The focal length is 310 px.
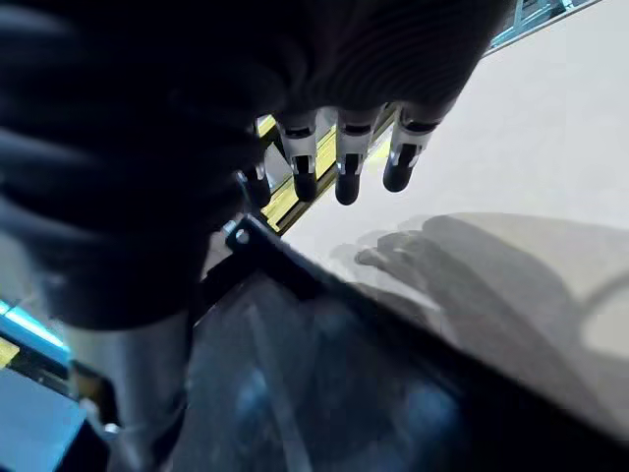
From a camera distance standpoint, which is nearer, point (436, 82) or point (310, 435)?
point (436, 82)

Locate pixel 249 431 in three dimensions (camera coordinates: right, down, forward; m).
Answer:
(-0.023, 0.083, 0.144)

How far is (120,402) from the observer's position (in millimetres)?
72

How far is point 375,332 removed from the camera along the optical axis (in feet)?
0.47

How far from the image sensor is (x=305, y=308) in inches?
7.19

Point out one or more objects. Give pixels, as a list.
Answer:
- cardboard (550, 147)

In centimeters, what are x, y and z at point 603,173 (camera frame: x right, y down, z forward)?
(12.7, -3.3, 12.7)

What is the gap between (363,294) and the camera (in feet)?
0.53

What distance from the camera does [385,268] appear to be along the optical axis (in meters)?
0.17

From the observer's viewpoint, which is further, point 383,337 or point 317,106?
point 383,337

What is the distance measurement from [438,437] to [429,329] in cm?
4.4

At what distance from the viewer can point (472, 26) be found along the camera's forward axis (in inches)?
2.63

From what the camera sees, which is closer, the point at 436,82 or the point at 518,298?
the point at 436,82

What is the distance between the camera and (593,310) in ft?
0.32

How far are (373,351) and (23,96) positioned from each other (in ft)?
0.44

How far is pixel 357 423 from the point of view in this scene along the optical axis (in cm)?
11.8

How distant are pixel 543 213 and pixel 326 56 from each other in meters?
0.12

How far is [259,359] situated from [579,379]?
137 millimetres
